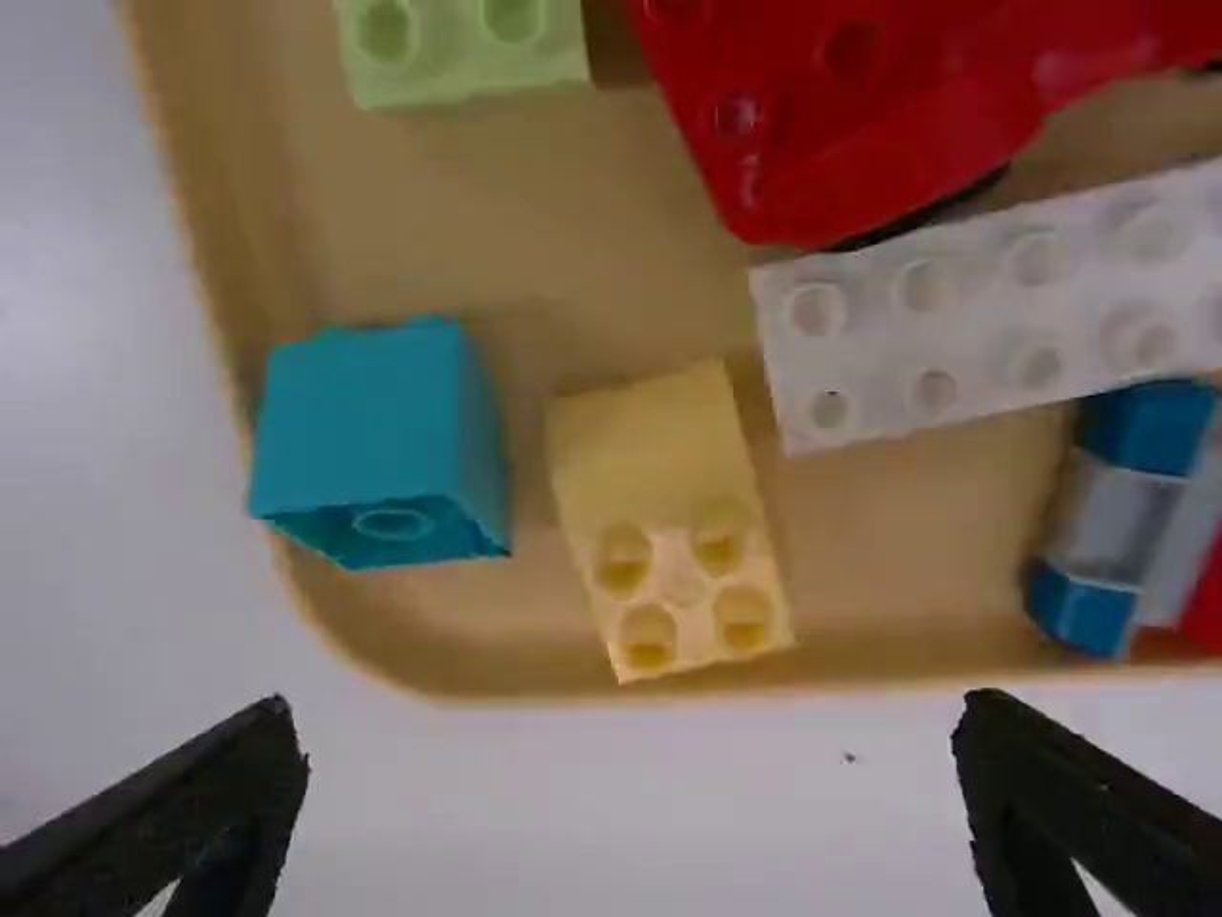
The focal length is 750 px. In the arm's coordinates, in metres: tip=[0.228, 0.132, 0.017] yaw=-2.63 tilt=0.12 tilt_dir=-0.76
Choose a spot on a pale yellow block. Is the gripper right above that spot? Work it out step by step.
Pale yellow block: pixel (678, 518)
Spot straight below the gripper: (637, 602)
Offset right in the image ≈ 0.007 m
Offset up in the image ≈ 0.016 m
Image right, in the arm's axes = (cos(yaw), sin(yaw)) = (cos(-2.63), sin(-2.63)) = (-0.872, -0.490)
Image up, in the arm's axes = (-sin(yaw), cos(yaw)) = (0.490, -0.872)
Move = offset right × image right + offset up × image up = 0.007 × (-0.872, -0.490) + 0.016 × (0.490, -0.872) = (0.002, -0.017) m
New position = tip + move = (0.228, 0.132) + (0.002, -0.017) = (0.230, 0.115) m
Length of the move = √(0.002² + (-0.017)²) = 0.017 m
Lined up (within 0.02 m)? 0.017 < 0.02, so yes
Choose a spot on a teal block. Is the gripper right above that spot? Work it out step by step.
Teal block: pixel (373, 426)
Spot straight below the gripper: (637, 602)
Offset right in the image ≈ -0.041 m
Offset up in the image ≈ 0.031 m
Image right, in the arm's axes = (cos(yaw), sin(yaw)) = (cos(-2.63), sin(-2.63)) = (-0.872, -0.490)
Image up, in the arm's axes = (-sin(yaw), cos(yaw)) = (0.490, -0.872)
Move = offset right × image right + offset up × image up = -0.041 × (-0.872, -0.490) + 0.031 × (0.490, -0.872) = (0.051, -0.007) m
New position = tip + move = (0.228, 0.132) + (0.051, -0.007) = (0.279, 0.125) m
Length of the move = √(0.051² + (-0.007)²) = 0.051 m
Lined up (within 0.02 m)? 0.051 ≥ 0.02, so no
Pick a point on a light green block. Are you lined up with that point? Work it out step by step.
Light green block: pixel (461, 39)
Spot straight below the gripper: (637, 602)
Offset right in the image ≈ -0.023 m
Offset up in the image ≈ 0.084 m
Image right, in the arm's axes = (cos(yaw), sin(yaw)) = (cos(-2.63), sin(-2.63)) = (-0.872, -0.490)
Image up, in the arm's axes = (-sin(yaw), cos(yaw)) = (0.490, -0.872)
Move = offset right × image right + offset up × image up = -0.023 × (-0.872, -0.490) + 0.084 × (0.490, -0.872) = (0.061, -0.062) m
New position = tip + move = (0.228, 0.132) + (0.061, -0.062) = (0.289, 0.070) m
Length of the move = √(0.061² + (-0.062)²) = 0.087 m
Lined up (within 0.02 m)? 0.087 ≥ 0.02, so no
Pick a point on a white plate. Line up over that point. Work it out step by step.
White plate: pixel (984, 308)
Spot straight below the gripper: (637, 602)
Offset right in the image ≈ 0.050 m
Offset up in the image ≈ 0.049 m
Image right, in the arm's axes = (cos(yaw), sin(yaw)) = (cos(-2.63), sin(-2.63)) = (-0.872, -0.490)
Image up, in the arm's axes = (-sin(yaw), cos(yaw)) = (0.490, -0.872)
Move = offset right × image right + offset up × image up = 0.050 × (-0.872, -0.490) + 0.049 × (0.490, -0.872) = (-0.020, -0.067) m
New position = tip + move = (0.228, 0.132) + (-0.020, -0.067) = (0.208, 0.065) m
Length of the move = √((-0.020)² + (-0.067)²) = 0.070 m
Already lined up (within 0.02 m)? 0.070 ≥ 0.02, so no
